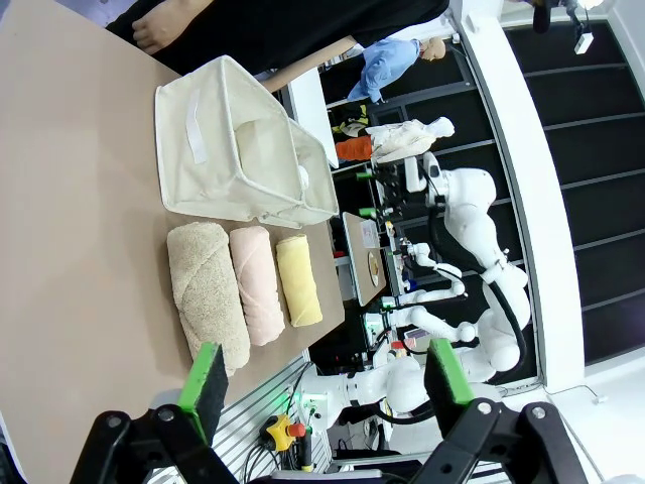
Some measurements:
the depth at the tan towel at [207, 292]?
1: 54.3 inches
2: 18.3 inches
3: 31.5 inches
4: 10.6 inches
-> 2
Depth estimate for the baskets at [233, 151], please.
1: 18.7 inches
2: 2.7 inches
3: 9.8 inches
4: 5.2 inches
-> 1
If I'm looking through this camera, how far away is the point at [590, 56]?
1: 241.5 inches
2: 129.2 inches
-> 2
Work out how far the point at [127, 330] is from the camera's viewpoint.
1: 15.5 inches
2: 10.2 inches
-> 1
Find the depth of the point at [298, 376].
1: 22.0 inches
2: 45.6 inches
3: 94.8 inches
4: 10.6 inches
-> 2
How far into the scene is the point at [199, 211], counting from the camera?
1: 36.5 inches
2: 22.7 inches
-> 2
